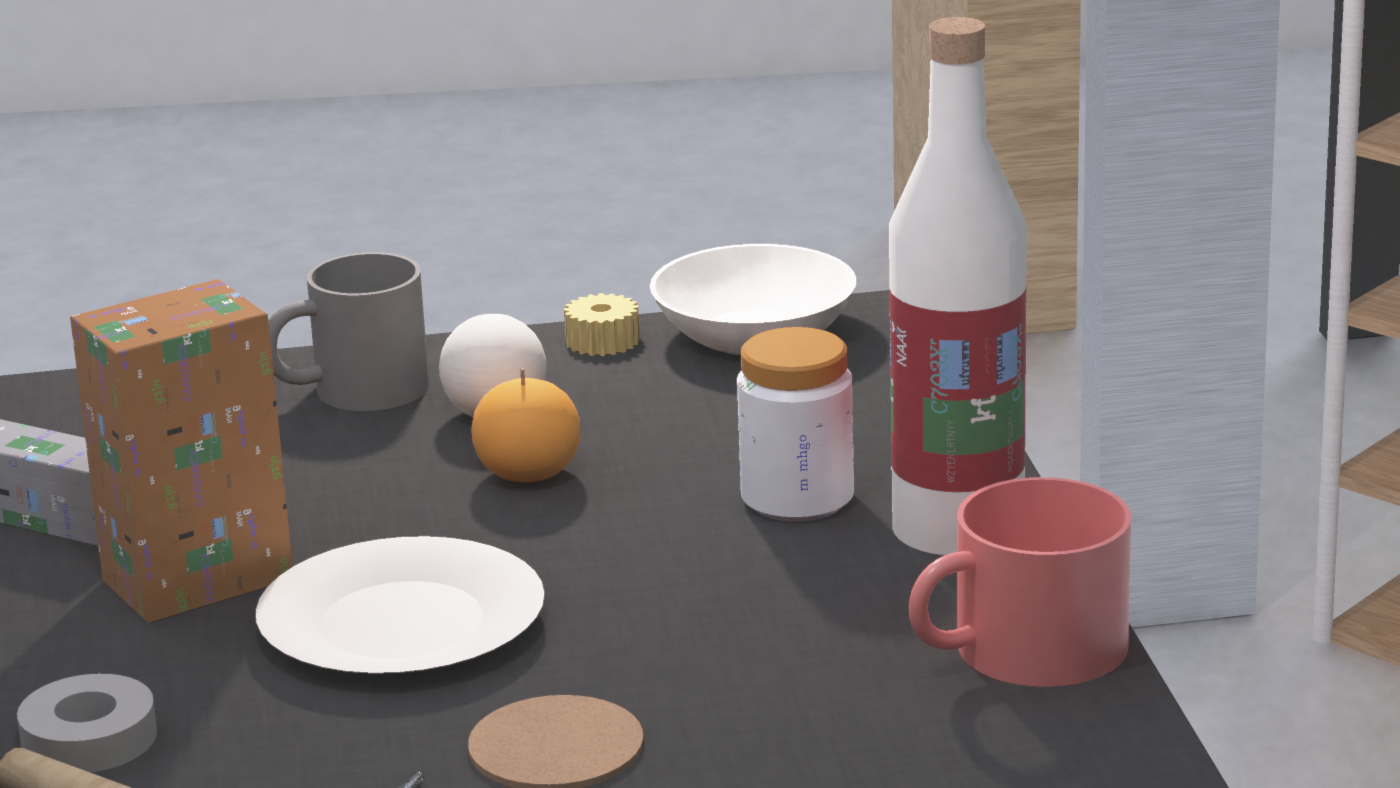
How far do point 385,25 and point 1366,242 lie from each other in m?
1.739

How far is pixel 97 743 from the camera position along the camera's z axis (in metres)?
1.648

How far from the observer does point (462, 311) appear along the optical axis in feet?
14.349

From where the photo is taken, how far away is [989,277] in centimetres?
177.1

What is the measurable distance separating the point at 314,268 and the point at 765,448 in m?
0.359

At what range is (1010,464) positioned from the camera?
182.8cm

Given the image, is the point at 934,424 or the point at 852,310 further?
the point at 852,310

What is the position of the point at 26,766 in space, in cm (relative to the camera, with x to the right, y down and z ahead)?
(-33.5, 18.5, 161.4)

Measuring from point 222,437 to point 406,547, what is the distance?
12.9 centimetres

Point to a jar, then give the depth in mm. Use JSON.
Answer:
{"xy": [795, 424], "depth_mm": 1852}

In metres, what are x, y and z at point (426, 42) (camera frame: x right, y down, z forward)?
(-0.435, -0.559, 5.172)

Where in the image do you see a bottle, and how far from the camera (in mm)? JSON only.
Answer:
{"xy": [955, 307], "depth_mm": 1776}

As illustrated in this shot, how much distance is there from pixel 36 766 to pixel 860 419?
0.608 meters

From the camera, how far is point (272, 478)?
71.26 inches

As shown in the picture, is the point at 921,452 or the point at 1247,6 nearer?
the point at 921,452

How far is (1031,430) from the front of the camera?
3.968 m

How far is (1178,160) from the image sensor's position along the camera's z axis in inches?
129.26

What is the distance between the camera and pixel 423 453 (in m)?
1.987

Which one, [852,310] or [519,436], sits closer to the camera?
[519,436]
